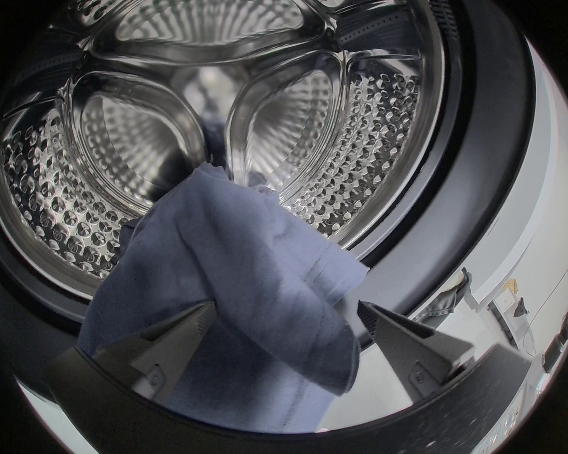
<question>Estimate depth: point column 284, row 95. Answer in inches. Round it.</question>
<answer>8 inches.</answer>
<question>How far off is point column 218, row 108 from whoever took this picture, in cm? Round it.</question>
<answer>17 centimetres.</answer>
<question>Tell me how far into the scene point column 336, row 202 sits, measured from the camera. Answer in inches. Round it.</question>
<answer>11 inches.</answer>
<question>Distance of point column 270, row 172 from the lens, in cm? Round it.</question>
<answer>31 centimetres.</answer>
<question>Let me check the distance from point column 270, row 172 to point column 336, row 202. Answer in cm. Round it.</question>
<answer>15 centimetres.</answer>
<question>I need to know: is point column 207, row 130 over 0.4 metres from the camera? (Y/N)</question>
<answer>N.</answer>
